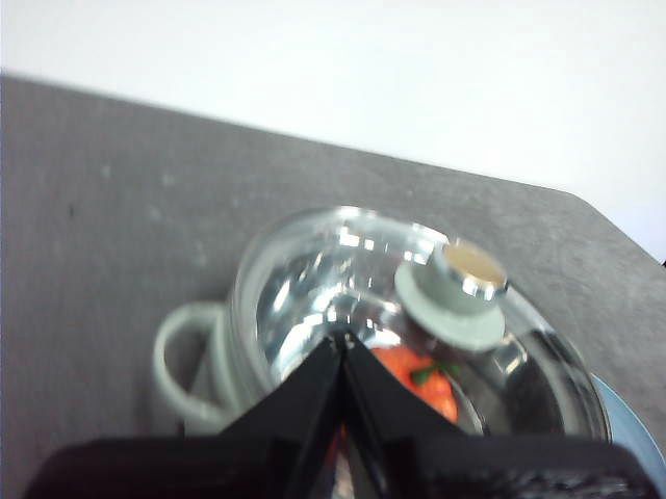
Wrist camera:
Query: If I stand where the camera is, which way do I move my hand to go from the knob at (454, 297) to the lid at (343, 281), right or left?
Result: Left.
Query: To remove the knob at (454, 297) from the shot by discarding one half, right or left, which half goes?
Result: Right.
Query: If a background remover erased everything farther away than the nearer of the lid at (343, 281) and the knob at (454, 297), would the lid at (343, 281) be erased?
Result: Yes.
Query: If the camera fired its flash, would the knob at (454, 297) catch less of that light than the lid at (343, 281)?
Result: No.
